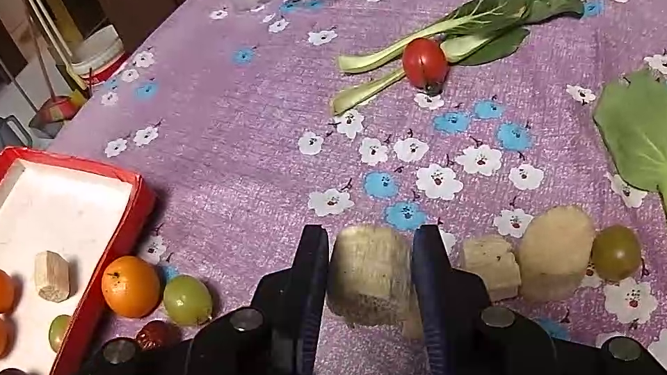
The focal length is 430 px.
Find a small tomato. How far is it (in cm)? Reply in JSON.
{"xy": [425, 62], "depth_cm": 27.8}
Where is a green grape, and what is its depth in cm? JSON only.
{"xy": [614, 252], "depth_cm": 16.2}
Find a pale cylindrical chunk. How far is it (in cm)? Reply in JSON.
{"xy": [369, 276], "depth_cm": 11.2}
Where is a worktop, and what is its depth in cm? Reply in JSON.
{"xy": [231, 137], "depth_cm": 29.9}
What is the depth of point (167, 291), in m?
0.20
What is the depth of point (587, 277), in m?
0.17
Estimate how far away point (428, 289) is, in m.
0.09
